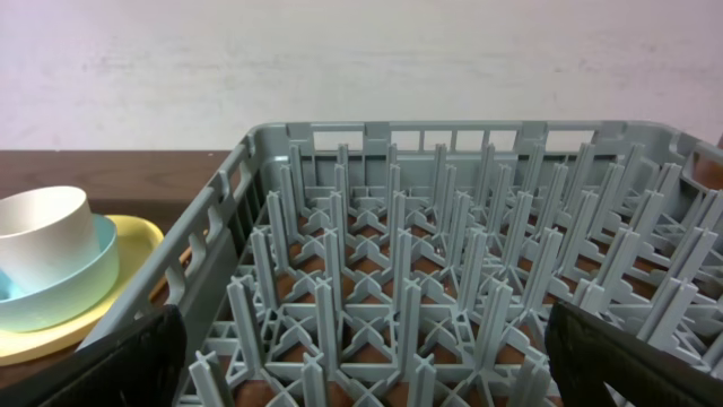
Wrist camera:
### Now determine: pixel (547, 44) or pixel (73, 382), which is farther from the camera?
Pixel (547, 44).

### Give me the difference in range between pixel (339, 181) and pixel (59, 328), the first being farther. No need to be exact.
About 0.11 m.

### How distant is pixel (382, 295) from pixel (59, 328)? No need to be exact.
About 0.26 m.

### Tell me the distance from the camera to pixel (382, 295). No need to be exact.
About 0.31 m.

### Where along the depth axis is pixel (482, 34), counting from the camera? No need to be exact.
About 0.51 m.

### Depth reading at pixel (482, 50)? No need to be exact.
About 0.51 m.

